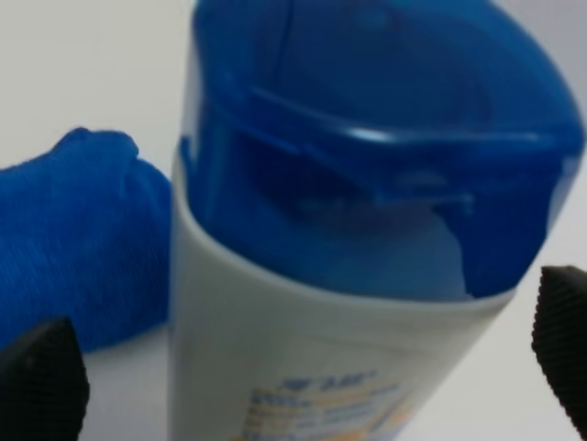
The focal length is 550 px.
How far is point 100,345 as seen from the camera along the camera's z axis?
0.170 m

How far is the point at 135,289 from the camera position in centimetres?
17.0

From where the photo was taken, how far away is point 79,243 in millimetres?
160

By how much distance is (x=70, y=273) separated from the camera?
0.519 feet

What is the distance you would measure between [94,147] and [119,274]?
0.040 m

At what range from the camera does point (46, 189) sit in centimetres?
15.9

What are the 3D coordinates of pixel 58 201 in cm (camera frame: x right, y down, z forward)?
(-6.7, -0.6, 15.9)

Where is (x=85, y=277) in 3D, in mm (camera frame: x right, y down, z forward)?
(-59, 15, 161)

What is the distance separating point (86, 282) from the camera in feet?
0.528

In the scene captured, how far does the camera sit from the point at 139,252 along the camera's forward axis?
0.168 meters

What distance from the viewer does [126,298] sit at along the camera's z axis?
16.9 cm

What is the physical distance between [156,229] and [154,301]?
2.4cm

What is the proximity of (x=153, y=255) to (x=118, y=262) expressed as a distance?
0.011 metres

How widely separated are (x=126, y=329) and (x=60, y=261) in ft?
0.100

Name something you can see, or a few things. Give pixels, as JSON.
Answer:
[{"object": "bottle", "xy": [376, 139]}]
